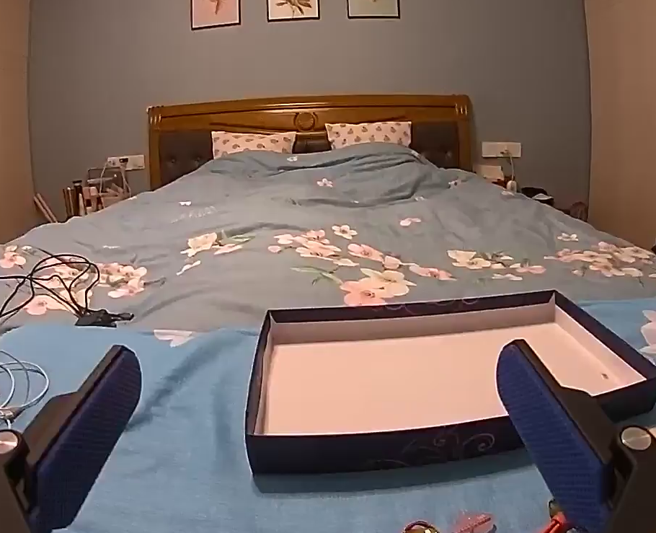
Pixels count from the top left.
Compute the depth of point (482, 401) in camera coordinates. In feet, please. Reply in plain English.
1.0 ft.

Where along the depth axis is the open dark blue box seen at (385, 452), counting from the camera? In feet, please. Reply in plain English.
Around 0.8 ft.

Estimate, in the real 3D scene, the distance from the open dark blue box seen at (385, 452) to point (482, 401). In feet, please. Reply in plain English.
About 0.3 ft.

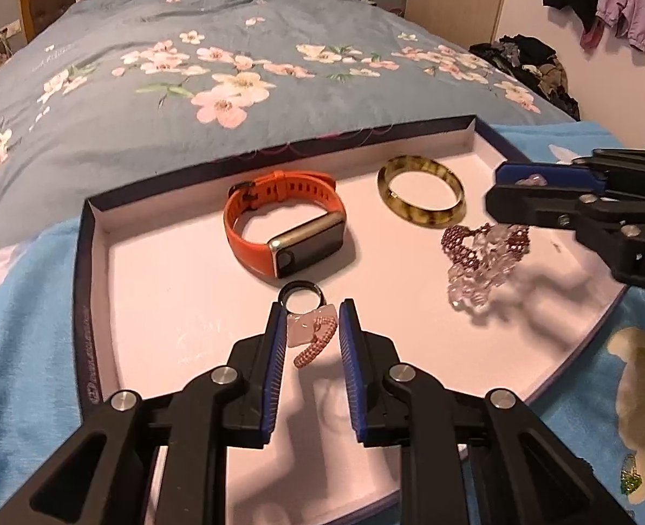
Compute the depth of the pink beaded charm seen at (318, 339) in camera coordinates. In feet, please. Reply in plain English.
0.4 ft.

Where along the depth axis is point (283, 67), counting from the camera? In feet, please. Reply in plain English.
Around 1.7 ft.

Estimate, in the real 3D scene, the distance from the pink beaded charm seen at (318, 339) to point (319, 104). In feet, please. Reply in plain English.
About 1.2 ft.

